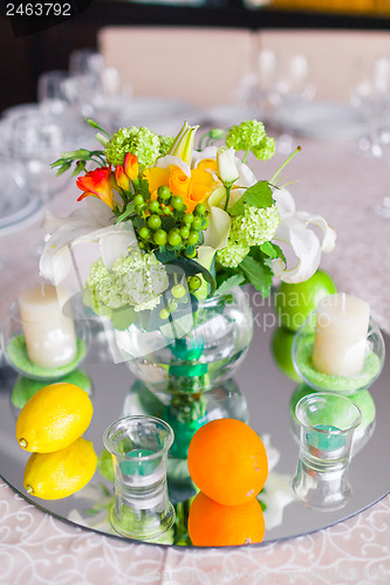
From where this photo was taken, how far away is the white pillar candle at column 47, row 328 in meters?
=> 0.983 metres
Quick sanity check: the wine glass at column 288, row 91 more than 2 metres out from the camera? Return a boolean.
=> False
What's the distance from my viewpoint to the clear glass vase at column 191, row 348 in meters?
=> 0.913 metres
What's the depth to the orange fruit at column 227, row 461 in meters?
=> 0.815 metres
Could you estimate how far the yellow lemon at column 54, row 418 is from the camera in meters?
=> 0.867 metres
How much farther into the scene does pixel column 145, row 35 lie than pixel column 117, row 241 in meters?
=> 1.224 metres
